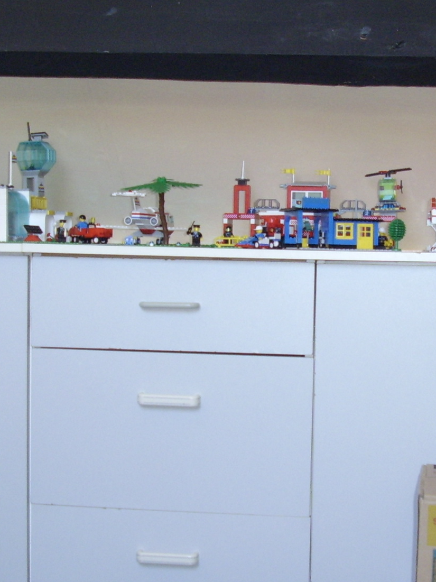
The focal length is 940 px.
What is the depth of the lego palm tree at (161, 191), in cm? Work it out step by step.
Opposite edges: (125, 187), (167, 244)
Actual span ~ 14.1 cm
Apparent span = sqrt((167 - 125)**2 + (244 - 187)**2) = 71 px
Depth = focal length * actual span / apparent span = 940 * 14.1 / 71 = 186.7 cm
